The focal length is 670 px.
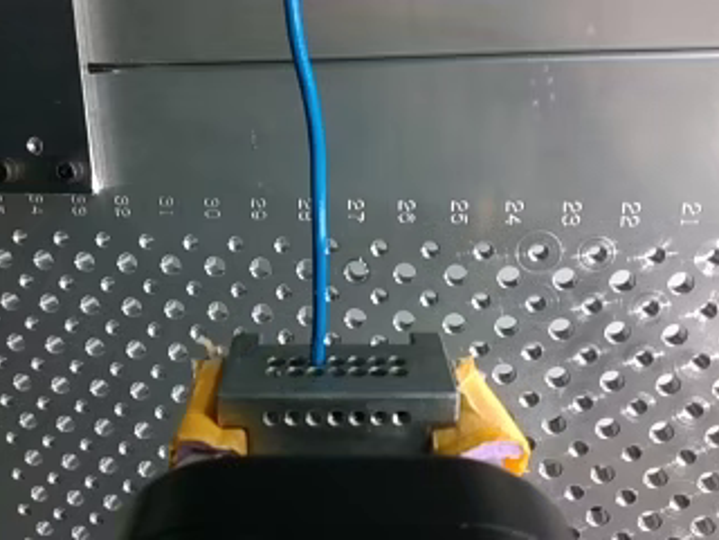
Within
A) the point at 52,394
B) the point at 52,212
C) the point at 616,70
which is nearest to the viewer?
the point at 616,70

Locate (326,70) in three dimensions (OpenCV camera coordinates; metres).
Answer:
(-0.012, -0.074, 0.255)

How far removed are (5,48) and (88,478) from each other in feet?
0.650

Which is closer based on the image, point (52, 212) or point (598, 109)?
point (598, 109)

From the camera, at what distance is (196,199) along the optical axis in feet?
0.905

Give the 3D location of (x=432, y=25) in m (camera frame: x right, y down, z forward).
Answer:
(0.026, -0.086, 0.245)

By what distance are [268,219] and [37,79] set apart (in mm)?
109

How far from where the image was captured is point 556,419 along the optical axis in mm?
276

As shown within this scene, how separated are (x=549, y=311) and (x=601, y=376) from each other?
3.3cm

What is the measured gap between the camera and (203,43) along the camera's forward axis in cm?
25.9

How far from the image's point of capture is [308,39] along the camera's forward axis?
25.2 centimetres

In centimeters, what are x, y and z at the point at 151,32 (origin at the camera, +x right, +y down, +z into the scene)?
(-8.0, -9.2, 26.1)

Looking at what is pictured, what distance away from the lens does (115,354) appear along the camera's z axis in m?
0.301

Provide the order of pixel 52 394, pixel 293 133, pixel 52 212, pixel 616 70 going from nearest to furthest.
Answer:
pixel 616 70 → pixel 293 133 → pixel 52 212 → pixel 52 394

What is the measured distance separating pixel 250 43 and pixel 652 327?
0.606ft

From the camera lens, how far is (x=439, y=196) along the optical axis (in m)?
0.260

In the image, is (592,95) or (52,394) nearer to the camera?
(592,95)

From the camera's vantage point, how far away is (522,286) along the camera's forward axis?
0.263 metres

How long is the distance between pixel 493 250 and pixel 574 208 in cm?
3.2

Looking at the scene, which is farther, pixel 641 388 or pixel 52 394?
pixel 52 394

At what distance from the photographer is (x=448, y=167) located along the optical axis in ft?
0.842

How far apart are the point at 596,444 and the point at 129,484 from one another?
0.700 ft

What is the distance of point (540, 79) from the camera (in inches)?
9.60
